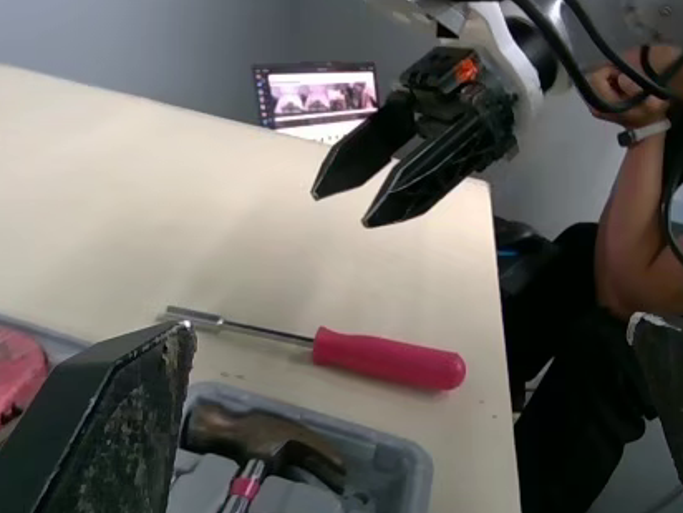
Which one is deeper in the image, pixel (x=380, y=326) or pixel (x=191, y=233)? pixel (x=191, y=233)
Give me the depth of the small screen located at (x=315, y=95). about 104.9 cm
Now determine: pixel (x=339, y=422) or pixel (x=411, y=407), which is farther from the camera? pixel (x=411, y=407)
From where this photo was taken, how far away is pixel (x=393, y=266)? about 49.1 cm
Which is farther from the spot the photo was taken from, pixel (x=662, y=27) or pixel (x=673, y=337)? pixel (x=662, y=27)
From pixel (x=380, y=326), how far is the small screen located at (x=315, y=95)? about 70.9 cm
